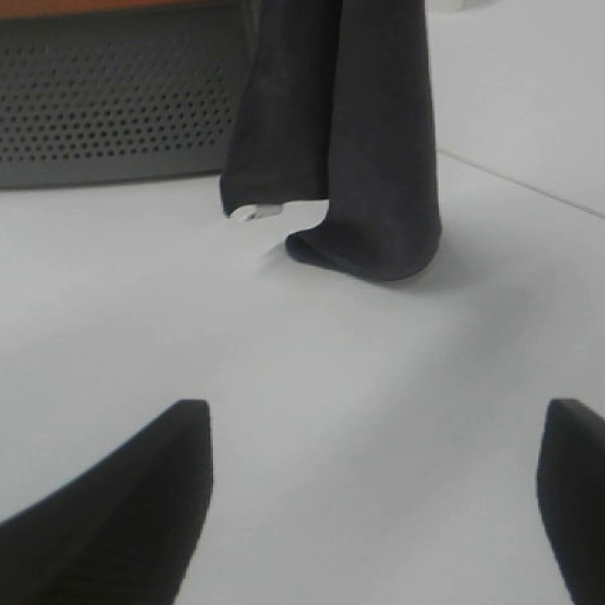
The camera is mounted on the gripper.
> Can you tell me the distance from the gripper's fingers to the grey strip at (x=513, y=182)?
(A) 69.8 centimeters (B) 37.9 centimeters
B
